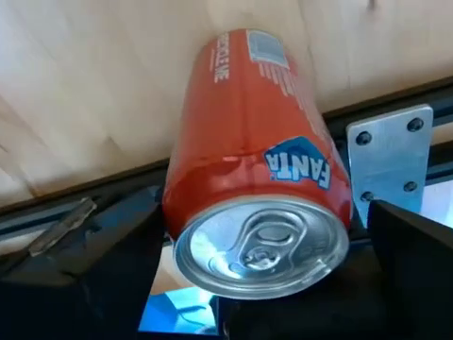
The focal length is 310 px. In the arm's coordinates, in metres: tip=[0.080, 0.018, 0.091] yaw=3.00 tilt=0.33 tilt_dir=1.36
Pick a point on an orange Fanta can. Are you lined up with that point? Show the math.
Orange Fanta can: at (257, 179)
Going straight down, the gripper lands at: (258, 89)
Error right in the picture ~ -0.005 m
Error up in the picture ~ 0.029 m, ignoring height (the point only appears below the landing spot because of the viewpoint)
Picture right, in the arm's axes = (cos(yaw), sin(yaw)) = (cos(3.00), sin(3.00)) = (-0.990, 0.141)
Picture up, in the arm's axes = (-sin(yaw), cos(yaw)) = (-0.141, -0.990)
Move = error right * picture right + error up * picture up = -0.005 * (-0.990, 0.141) + 0.029 * (-0.141, -0.990) = (0.001, -0.029) m
New position = tip + move = (0.080, 0.018) + (0.001, -0.029) = (0.081, -0.011) m
Distance to move = sqrt(0.001**2 + (-0.029)**2) = 0.029 m
Lined up (within 0.02 m)? 0.029 >= 0.02, so no
